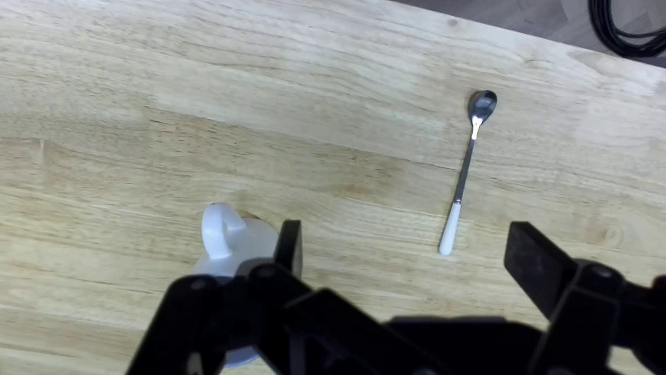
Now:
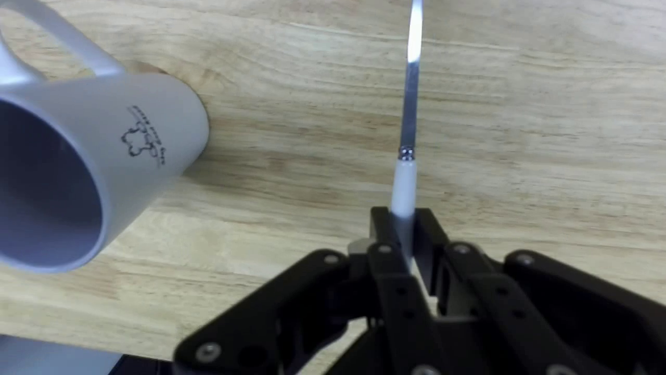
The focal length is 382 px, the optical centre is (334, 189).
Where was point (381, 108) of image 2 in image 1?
[394, 247]
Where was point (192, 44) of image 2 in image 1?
[280, 203]
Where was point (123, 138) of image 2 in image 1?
hidden
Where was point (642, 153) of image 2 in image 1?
hidden
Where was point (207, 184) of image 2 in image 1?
hidden
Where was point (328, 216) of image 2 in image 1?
hidden
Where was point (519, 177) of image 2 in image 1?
[471, 290]
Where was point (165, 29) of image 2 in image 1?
[265, 194]
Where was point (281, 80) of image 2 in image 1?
[334, 228]
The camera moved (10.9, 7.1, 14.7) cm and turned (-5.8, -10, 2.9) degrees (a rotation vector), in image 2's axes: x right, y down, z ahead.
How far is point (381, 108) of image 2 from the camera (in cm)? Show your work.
Same point in image 1: (394, 247)
Lens distortion: small
Without the rotation = (394, 247) rotated by (5.8, 10, -2.9) degrees = (466, 205)
Parallax in y = 205 - 108 = 97 px
Pixels from centre = 205 - 189 = 16 px
Depth = (focal length * move down - pixels from centre * move ahead) / parallax = (382 * 7.1 - 16 * 14.7) / 97 = (2712.2 - 235.2) / 97 = 2477 / 97 = 25.5 cm
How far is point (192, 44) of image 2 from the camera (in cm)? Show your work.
Same point in image 1: (280, 203)
Lens distortion: small
Without the rotation = (280, 203) rotated by (5.8, 10, -2.9) degrees = (347, 165)
Parallax in x = 347 - 192 = 155 px
Pixels from centre = 347 - 334 = 13 px
Depth = (focal length * move right - pixels from centre * move ahead) / parallax = (382 * 10.9 - 13 * 14.7) / 155 = (4163.8 - 191.1) / 155 = 3972.7 / 155 = 25.6 cm
